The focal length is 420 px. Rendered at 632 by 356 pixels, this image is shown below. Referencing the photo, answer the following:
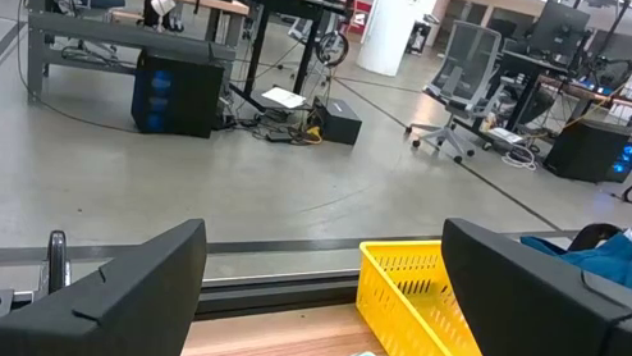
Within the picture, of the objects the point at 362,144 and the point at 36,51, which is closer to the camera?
the point at 36,51

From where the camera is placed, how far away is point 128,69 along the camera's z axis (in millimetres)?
2498

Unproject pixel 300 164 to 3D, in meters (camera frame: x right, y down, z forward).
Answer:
(-0.100, -0.083, 2.515)

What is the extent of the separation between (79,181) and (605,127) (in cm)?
392.7

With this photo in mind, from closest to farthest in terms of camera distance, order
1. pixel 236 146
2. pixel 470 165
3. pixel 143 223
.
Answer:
pixel 143 223, pixel 236 146, pixel 470 165

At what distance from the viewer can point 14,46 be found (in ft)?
9.59

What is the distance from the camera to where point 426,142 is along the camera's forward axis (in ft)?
11.66

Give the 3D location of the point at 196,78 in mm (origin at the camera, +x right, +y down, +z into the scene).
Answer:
(-665, -550, 2244)

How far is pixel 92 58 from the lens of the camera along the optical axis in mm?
2496

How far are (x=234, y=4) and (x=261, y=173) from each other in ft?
2.92

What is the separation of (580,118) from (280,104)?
258.7 centimetres

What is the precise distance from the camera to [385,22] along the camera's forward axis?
4743 millimetres

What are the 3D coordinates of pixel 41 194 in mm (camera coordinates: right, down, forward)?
(-1121, 66, 1618)

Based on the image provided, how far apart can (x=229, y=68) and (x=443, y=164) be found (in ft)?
5.72

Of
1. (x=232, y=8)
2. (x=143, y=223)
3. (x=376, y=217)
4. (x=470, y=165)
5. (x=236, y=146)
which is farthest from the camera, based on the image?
(x=470, y=165)

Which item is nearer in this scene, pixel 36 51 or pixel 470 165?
pixel 36 51

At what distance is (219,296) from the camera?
302mm

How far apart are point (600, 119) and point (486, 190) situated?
1653mm

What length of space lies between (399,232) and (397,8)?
339.7cm

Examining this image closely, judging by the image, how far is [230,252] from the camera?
1.64m

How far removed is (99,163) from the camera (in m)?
1.93

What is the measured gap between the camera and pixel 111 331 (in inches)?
2.37
